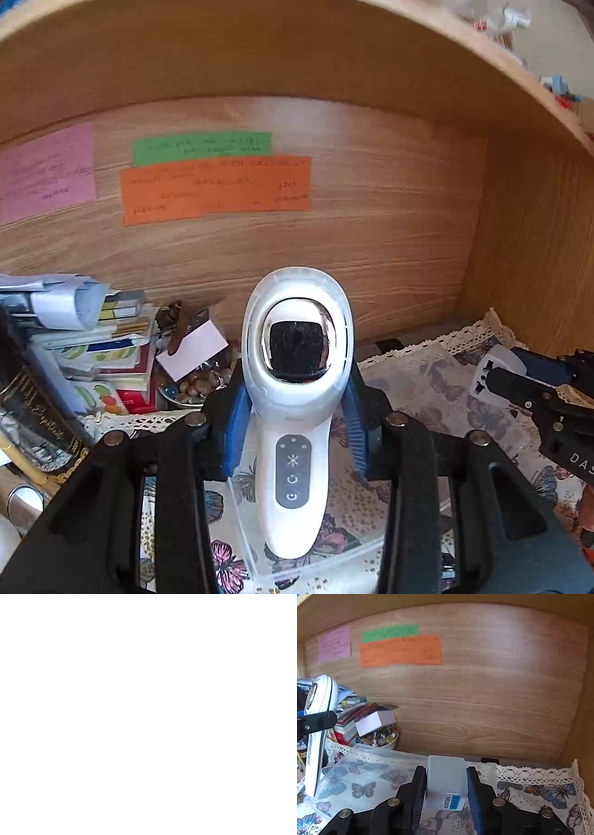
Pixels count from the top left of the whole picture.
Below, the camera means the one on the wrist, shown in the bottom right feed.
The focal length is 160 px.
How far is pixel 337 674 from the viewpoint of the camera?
0.379 metres

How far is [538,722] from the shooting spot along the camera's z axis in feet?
1.045

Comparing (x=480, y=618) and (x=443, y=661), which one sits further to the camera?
(x=443, y=661)

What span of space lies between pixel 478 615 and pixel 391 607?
169 millimetres

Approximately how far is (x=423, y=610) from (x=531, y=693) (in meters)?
0.275

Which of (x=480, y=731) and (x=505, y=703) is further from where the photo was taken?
(x=480, y=731)

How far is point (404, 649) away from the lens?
0.321 meters

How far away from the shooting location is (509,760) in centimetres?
34.2

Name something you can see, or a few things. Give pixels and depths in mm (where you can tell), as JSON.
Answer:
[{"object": "lace-edged butterfly cloth", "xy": [548, 795]}, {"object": "small white box", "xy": [446, 781], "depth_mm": 103}, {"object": "clear plastic bin", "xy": [374, 765]}]

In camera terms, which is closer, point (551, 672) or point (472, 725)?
point (551, 672)

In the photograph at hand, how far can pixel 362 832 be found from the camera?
2.16 inches

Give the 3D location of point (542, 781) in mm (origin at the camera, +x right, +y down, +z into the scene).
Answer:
(195, 127, 262)

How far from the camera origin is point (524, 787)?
26.3 cm

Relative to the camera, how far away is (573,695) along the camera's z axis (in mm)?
271

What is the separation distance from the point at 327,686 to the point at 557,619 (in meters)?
0.387

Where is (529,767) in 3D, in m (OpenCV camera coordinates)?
(0.172, 0.103, 0.286)

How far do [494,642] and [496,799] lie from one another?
0.929 ft

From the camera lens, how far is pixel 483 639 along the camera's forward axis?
0.282 meters
